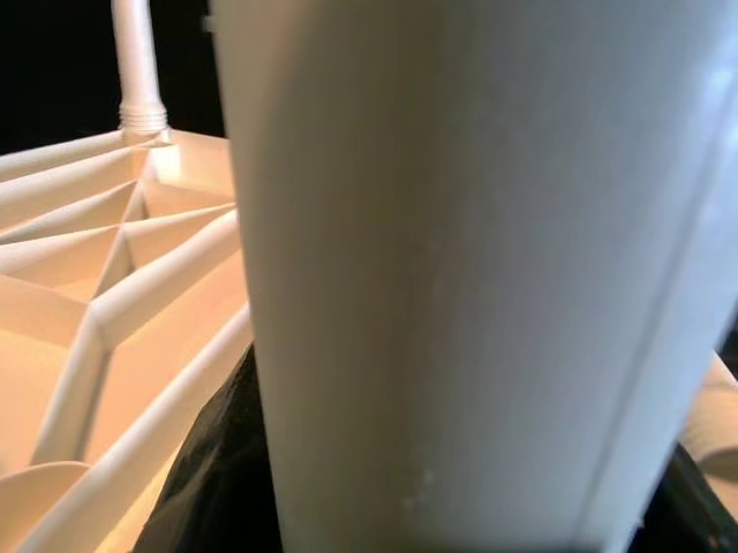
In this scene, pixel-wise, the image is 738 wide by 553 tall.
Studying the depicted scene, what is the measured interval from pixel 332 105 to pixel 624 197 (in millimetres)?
28

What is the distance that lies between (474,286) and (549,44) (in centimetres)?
2.2

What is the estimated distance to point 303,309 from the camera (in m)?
0.052

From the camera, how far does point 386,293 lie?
1.90 inches

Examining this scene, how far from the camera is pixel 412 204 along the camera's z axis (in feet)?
0.146

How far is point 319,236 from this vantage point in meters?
0.048

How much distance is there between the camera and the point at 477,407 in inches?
2.03

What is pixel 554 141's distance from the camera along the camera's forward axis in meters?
0.041

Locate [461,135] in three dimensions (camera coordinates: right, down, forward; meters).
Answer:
(0.008, -0.012, 0.041)

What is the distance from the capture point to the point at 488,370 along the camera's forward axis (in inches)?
1.96

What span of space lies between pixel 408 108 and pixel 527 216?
1.5 centimetres

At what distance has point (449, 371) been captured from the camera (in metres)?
0.050

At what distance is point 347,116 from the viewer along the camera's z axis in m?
0.042

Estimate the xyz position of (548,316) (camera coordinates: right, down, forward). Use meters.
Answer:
(0.018, 0.005, 0.048)

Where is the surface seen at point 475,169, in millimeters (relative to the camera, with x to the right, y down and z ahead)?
(10, -9, 42)
